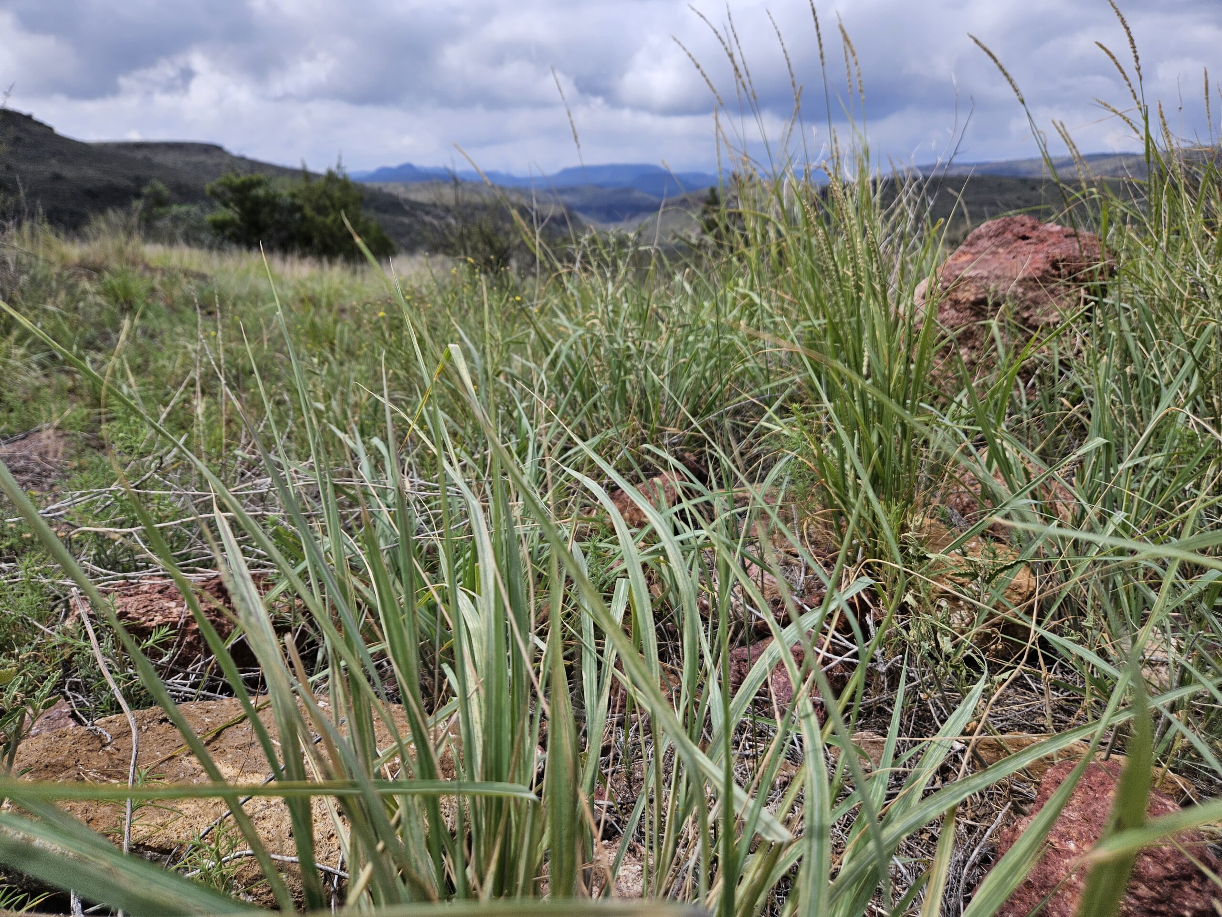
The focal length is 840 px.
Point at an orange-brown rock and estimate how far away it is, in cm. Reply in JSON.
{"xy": [186, 768], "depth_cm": 59.9}
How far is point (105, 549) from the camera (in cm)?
89.7
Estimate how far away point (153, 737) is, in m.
0.64
